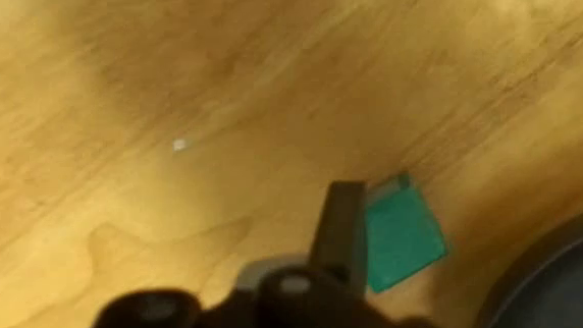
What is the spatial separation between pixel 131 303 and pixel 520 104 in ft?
0.735

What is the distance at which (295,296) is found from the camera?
11.3 cm

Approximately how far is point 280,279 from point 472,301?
220 mm

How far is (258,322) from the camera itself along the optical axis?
115 mm

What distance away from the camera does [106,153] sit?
31.6cm

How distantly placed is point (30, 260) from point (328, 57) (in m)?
0.146

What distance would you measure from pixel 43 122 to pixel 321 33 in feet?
0.372

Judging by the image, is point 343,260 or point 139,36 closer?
point 343,260

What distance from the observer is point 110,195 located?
32.0 centimetres

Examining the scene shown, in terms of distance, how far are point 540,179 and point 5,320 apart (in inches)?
8.97

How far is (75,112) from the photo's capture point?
12.34 inches

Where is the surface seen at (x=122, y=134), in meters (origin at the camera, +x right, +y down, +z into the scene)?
(-0.065, -0.012, 0.313)

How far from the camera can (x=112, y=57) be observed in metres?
0.308

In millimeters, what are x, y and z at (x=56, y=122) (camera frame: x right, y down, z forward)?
(-89, -16, 315)

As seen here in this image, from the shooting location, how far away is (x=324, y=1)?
0.975 feet

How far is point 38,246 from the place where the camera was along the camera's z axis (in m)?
0.326

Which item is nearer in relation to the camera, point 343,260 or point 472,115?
point 343,260

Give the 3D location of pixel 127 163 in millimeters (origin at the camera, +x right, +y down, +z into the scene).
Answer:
(-63, 0, 316)

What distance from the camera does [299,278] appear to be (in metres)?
0.118

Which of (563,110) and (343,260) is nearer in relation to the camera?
(343,260)
